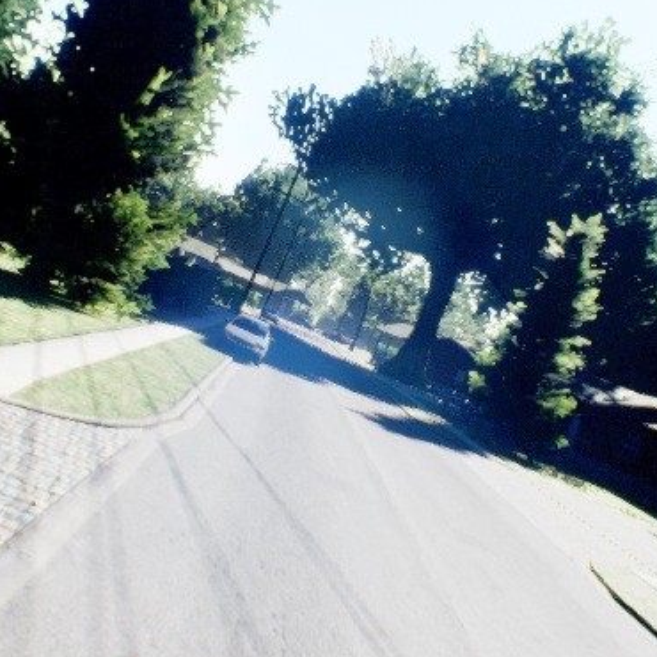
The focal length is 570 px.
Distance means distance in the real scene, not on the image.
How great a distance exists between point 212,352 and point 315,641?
15620 millimetres

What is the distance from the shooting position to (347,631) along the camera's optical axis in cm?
574

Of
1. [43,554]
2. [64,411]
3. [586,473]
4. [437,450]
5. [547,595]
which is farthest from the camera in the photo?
[586,473]

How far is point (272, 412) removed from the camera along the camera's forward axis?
1477cm

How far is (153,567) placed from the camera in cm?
529

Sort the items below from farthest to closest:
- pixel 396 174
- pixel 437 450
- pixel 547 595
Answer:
pixel 396 174 → pixel 437 450 → pixel 547 595

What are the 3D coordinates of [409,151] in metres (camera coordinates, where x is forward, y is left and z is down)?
(49.01, -7.07, -15.72)

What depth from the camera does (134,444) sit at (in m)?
8.12

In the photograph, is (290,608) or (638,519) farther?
(638,519)

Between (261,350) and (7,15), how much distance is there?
2017cm

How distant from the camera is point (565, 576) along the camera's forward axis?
1135 cm

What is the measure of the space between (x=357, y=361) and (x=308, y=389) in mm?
39711

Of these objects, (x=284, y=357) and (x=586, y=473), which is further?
(x=586, y=473)

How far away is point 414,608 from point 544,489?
17558 mm

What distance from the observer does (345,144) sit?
182 feet

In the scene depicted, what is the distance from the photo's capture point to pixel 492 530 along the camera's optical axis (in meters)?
12.4

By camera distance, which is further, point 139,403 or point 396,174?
point 396,174

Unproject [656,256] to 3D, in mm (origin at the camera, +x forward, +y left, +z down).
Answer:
(48659, -27621, -6319)

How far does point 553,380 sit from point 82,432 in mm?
28366

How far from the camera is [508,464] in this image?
2602 centimetres

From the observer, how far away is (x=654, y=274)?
51.0 metres

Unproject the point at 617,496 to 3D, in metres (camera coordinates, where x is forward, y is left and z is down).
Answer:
(33.25, -15.98, 9.12)

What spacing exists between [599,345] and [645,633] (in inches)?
2057
